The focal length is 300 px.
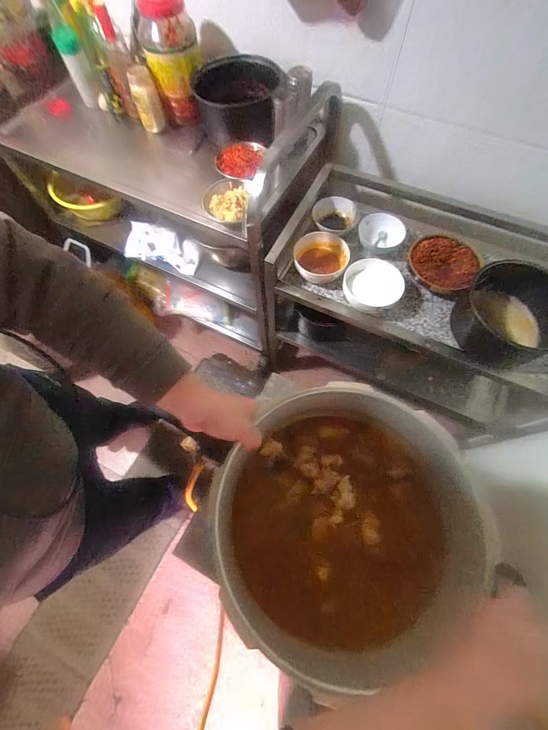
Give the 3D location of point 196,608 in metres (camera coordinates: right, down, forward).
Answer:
(-0.276, 0.870, 1.084)

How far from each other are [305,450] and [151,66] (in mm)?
1005

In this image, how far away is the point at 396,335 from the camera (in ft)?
2.610

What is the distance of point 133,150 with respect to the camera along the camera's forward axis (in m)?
0.950

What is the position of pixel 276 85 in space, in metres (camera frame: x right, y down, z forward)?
(0.007, -0.691, 0.749)

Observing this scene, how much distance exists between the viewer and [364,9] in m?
0.821

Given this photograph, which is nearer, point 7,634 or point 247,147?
point 247,147

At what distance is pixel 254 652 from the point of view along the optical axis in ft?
3.345

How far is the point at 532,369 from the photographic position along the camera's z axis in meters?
0.738

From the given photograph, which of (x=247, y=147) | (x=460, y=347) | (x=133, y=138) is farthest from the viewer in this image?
(x=133, y=138)

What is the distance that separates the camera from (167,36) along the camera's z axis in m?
0.724

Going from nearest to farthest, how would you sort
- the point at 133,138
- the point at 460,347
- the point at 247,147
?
the point at 460,347, the point at 247,147, the point at 133,138

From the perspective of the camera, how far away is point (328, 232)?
0.824 metres

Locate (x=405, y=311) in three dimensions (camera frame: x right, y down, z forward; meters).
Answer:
(0.350, -0.141, 0.807)

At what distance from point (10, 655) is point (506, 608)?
1.532m

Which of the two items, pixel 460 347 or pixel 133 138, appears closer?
pixel 460 347

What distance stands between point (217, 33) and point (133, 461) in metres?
1.454

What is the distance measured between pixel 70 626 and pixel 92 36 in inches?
71.29

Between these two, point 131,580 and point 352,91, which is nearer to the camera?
point 352,91

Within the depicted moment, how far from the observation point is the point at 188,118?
830 mm

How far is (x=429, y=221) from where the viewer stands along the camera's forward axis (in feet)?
3.015

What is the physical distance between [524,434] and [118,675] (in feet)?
5.025

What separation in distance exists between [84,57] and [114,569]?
5.336ft
